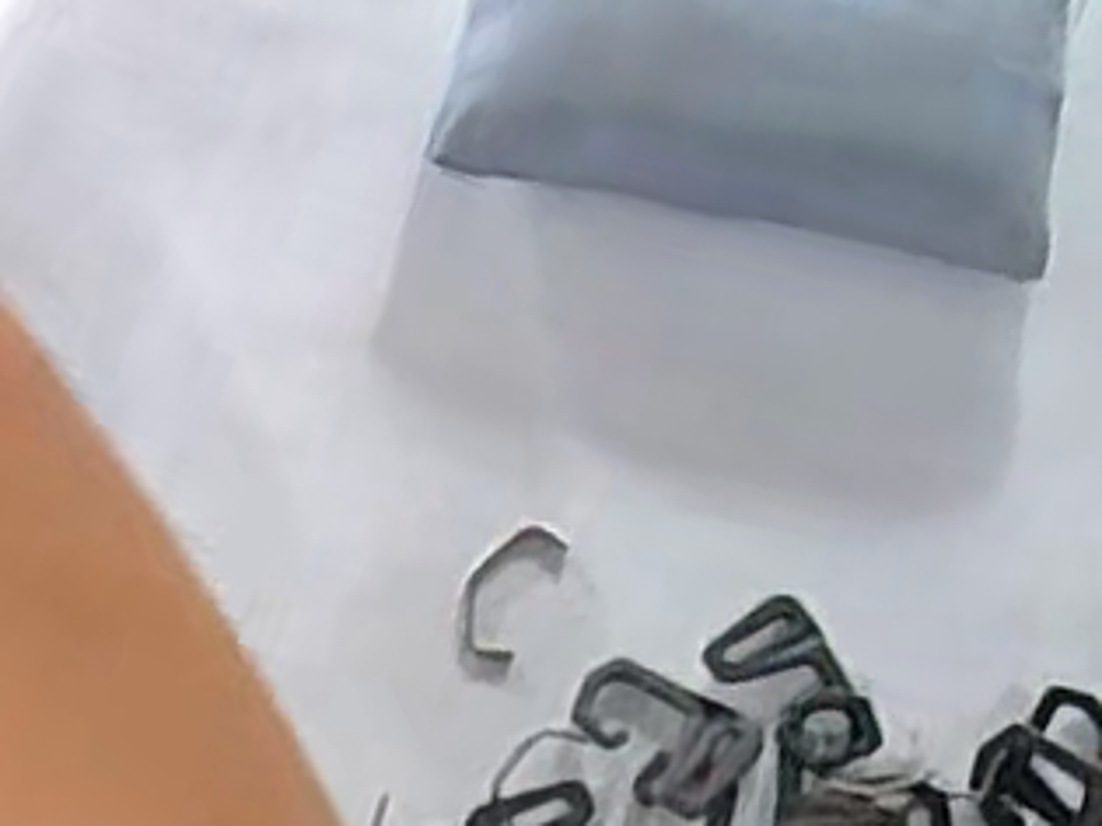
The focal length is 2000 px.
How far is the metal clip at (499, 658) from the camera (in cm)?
48.8
